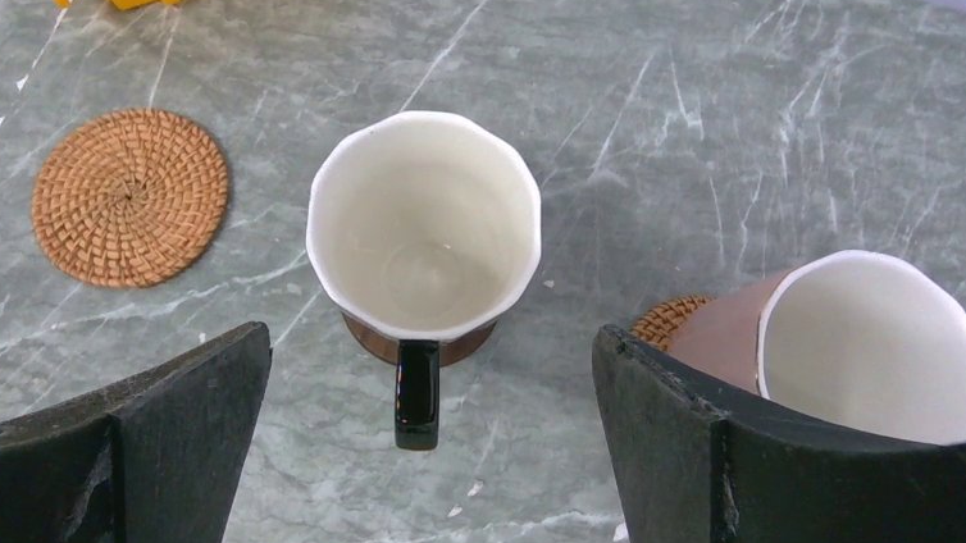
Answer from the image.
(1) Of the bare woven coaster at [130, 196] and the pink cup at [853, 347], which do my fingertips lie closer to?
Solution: pink cup
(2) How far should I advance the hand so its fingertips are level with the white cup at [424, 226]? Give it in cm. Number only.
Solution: 11.8
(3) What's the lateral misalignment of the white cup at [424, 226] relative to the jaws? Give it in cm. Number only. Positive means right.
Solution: -0.9
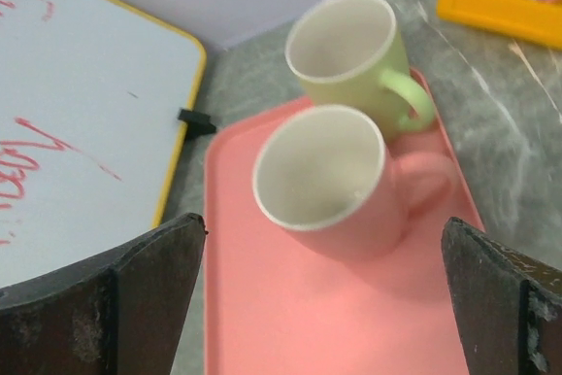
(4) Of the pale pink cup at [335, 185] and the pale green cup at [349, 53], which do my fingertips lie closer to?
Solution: pale pink cup
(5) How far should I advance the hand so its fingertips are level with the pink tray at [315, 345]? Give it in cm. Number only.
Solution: 1.2
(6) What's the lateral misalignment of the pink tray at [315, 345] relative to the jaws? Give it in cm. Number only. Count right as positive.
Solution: -1.0
